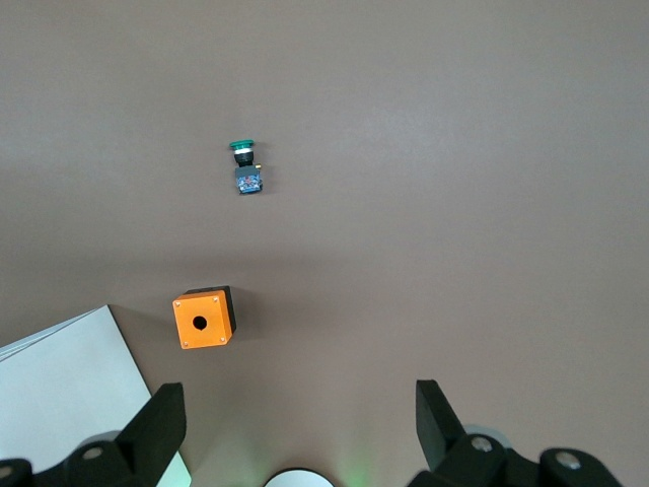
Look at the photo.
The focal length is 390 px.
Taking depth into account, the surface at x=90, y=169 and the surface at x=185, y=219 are 16.9 centimetres apart.
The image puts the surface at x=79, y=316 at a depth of 64.5 centimetres.
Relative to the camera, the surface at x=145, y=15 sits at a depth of 58.3 centimetres.
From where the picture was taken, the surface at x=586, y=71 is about 57.9 centimetres away.
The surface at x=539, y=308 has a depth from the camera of 63.8 centimetres.
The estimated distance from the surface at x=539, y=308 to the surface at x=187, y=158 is 61.8 centimetres.
